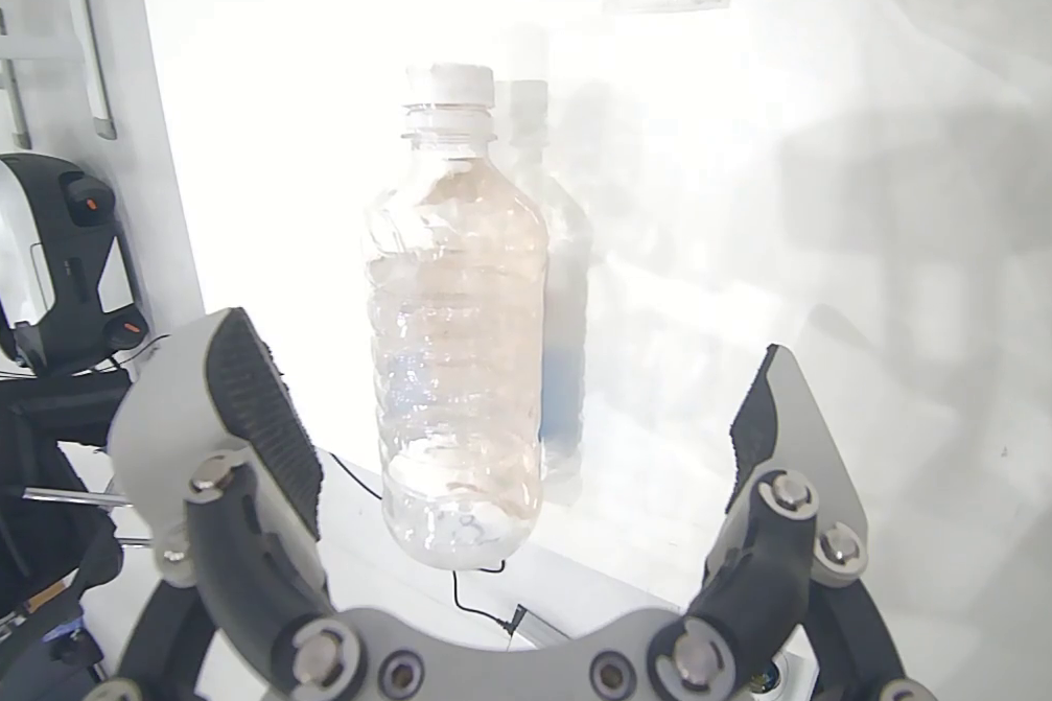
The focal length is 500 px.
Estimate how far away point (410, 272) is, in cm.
16.4
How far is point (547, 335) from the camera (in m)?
0.207
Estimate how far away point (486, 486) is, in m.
0.184
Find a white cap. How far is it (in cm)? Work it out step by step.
Pixel: (441, 84)
Edges: (408, 83), (494, 86)
Size in the image = sqrt((494 - 408)^2 + (86 - 83)^2) = 86 px
True size: about 2.6 cm
Distance = focal length * true size / size in the image = 500 * 2.6 / 86 = 15.1 cm
